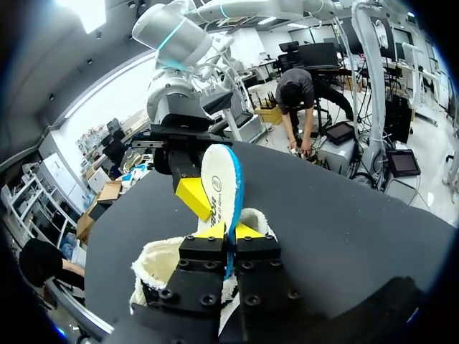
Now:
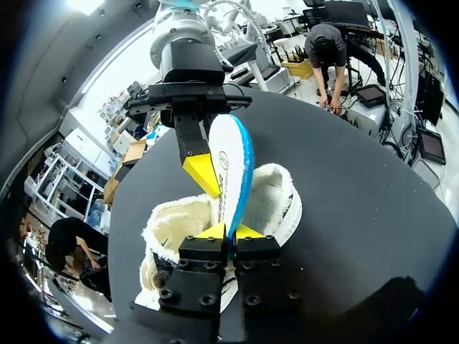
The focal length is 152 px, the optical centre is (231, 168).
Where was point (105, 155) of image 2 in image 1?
[79, 189]
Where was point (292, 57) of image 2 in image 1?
[265, 104]
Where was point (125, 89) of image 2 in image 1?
[104, 124]
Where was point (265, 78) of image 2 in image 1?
[238, 126]
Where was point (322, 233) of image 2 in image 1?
[301, 258]
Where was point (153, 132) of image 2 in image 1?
[129, 174]
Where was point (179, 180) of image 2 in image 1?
[159, 222]
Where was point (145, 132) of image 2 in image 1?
[121, 173]
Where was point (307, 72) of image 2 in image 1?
[278, 118]
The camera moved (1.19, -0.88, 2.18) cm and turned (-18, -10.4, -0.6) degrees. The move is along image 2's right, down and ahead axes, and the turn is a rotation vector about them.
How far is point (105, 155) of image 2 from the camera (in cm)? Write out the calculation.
Match in image 1: (79, 189)
Lens distortion: too large to triangulate
Depth by eye: about 316.8 cm
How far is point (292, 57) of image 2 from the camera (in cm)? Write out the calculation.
Match in image 1: (265, 104)
Lens distortion: too large to triangulate
Depth by eye: about 152.2 cm
